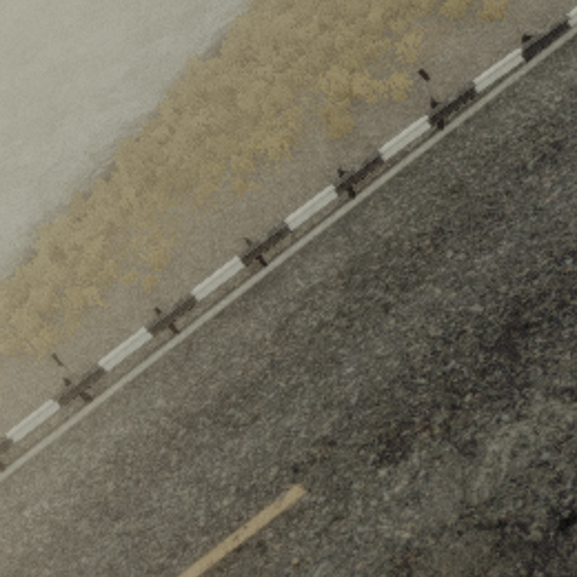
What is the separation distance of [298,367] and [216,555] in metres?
2.95

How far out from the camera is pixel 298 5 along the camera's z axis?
1706 cm

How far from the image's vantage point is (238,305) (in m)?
12.7

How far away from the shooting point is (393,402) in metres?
10.6

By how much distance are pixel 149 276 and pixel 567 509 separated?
25.7 ft

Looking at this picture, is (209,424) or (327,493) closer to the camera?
(327,493)

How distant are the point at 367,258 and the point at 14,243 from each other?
9466 millimetres

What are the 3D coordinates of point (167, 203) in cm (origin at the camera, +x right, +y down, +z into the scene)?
(-263, -187, 1493)

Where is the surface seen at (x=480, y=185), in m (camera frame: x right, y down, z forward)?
(3.01, -1.76, 12.11)

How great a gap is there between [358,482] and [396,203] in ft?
15.6

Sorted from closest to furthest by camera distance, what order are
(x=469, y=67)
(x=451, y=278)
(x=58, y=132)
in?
(x=451, y=278)
(x=469, y=67)
(x=58, y=132)

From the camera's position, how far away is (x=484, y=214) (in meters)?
11.8

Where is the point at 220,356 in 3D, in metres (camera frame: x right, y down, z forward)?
(-1.21, 1.08, 12.21)

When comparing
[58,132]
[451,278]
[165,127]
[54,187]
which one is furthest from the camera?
[58,132]

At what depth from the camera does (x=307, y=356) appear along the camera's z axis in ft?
37.9

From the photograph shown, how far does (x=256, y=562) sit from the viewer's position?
1016 centimetres

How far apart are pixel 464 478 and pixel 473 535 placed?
67 centimetres

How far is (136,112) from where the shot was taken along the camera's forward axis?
17998 mm

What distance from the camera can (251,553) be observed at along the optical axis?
1024 centimetres

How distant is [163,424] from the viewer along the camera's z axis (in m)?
11.9

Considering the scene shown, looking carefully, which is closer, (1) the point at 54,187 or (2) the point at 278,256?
(2) the point at 278,256

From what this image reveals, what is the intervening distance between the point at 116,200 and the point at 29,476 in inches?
255

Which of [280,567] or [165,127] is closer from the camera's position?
[280,567]
